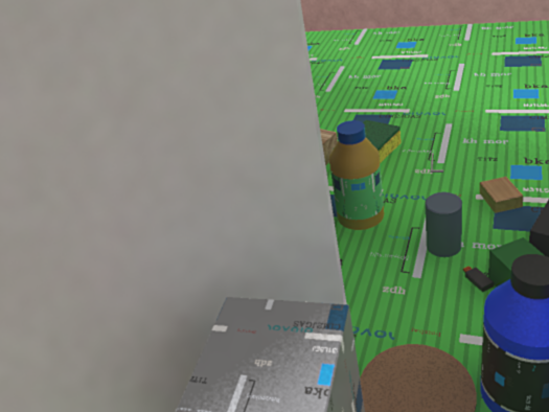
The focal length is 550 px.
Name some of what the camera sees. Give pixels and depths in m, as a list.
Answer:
- plug [478, 278]: 0.528 m
- box [280, 408]: 0.240 m
- coaster [417, 395]: 0.445 m

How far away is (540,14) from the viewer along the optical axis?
2392 mm

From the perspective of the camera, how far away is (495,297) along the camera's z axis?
1.261ft

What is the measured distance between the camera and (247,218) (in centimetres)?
31.6

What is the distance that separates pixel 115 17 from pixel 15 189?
0.275ft

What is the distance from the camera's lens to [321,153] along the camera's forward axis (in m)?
0.33

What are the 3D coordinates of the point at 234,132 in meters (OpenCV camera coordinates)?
(-0.021, -0.038, 0.287)

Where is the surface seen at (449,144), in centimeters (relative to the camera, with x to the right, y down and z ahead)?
(23.9, -8.4, 74.2)

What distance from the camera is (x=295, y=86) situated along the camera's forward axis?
11.73 inches

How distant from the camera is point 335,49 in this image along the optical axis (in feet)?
3.61

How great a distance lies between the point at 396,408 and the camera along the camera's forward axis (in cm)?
44.0

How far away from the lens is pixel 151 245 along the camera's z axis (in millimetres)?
286
